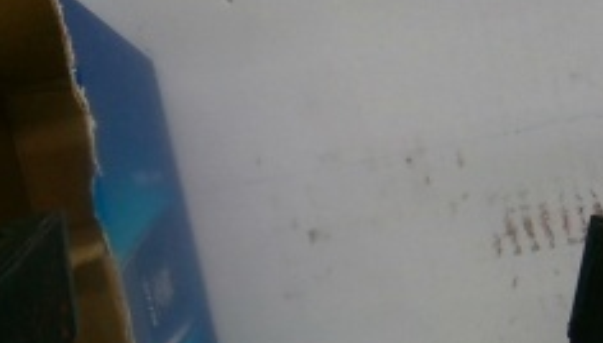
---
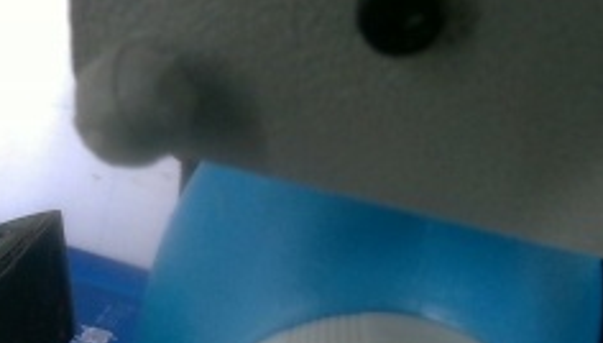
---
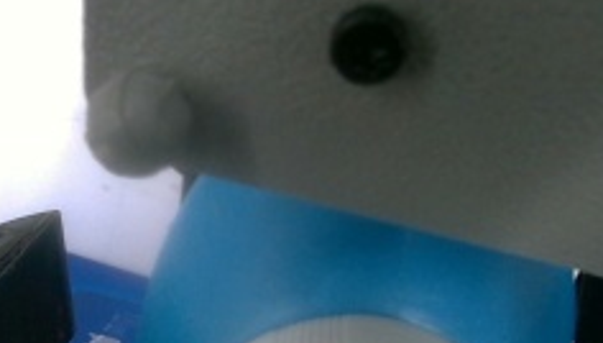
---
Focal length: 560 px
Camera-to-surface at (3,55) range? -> approx. 343 mm
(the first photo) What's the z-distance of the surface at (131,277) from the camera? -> approx. 203 mm
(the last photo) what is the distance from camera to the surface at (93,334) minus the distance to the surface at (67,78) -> approx. -64 mm
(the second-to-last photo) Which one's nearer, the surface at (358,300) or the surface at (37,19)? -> the surface at (358,300)
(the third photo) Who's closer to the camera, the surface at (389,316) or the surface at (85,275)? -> the surface at (389,316)
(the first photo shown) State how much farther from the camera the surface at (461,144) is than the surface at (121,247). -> approx. 157 mm
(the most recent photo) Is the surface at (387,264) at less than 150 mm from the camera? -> yes
